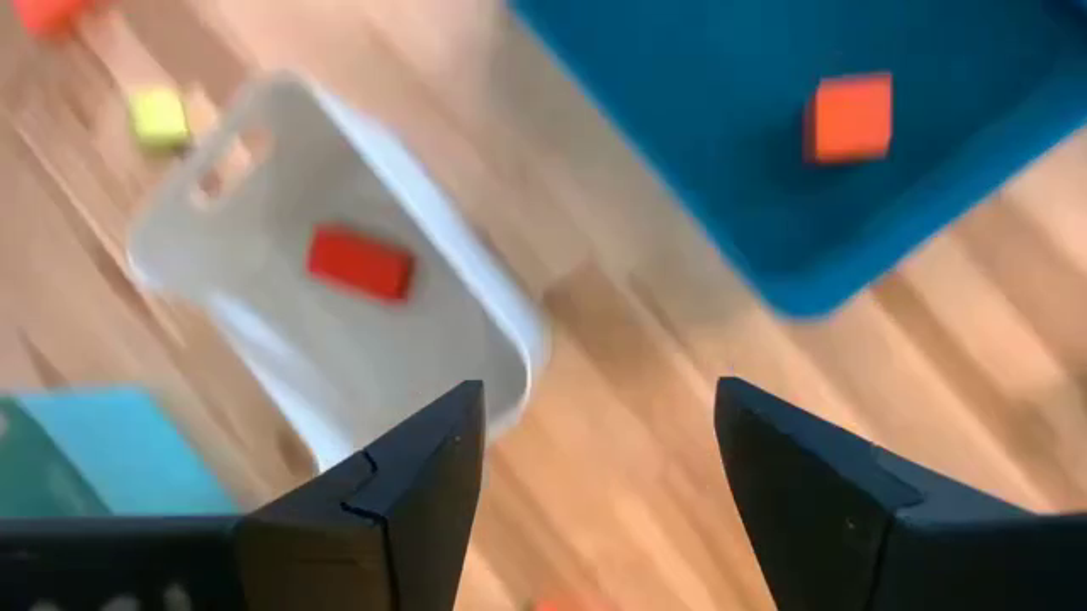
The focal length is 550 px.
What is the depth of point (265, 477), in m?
0.365
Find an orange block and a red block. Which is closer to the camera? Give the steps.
Orange block: at (846, 126), depth ≈ 24.2 cm
Red block: at (367, 265), depth ≈ 31.9 cm
Comparison: 24.2 < 31.9
Answer: orange block
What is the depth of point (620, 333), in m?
0.305
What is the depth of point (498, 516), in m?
0.333
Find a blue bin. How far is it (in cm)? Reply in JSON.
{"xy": [700, 68], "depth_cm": 28.1}
